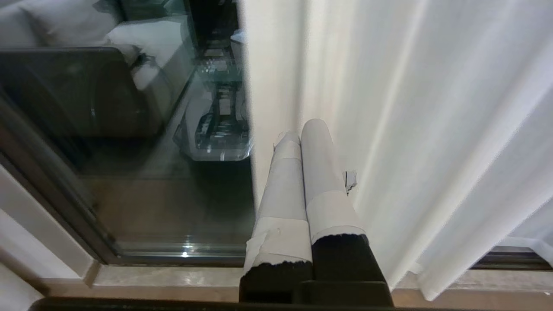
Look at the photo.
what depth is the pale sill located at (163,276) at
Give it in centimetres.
110.9 centimetres
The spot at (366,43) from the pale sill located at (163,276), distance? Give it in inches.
43.8 inches
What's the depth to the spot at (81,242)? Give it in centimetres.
103.5 centimetres
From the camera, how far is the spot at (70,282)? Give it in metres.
1.078 metres
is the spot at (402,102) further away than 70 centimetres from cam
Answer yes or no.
No
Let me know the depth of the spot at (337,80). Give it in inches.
20.3 inches
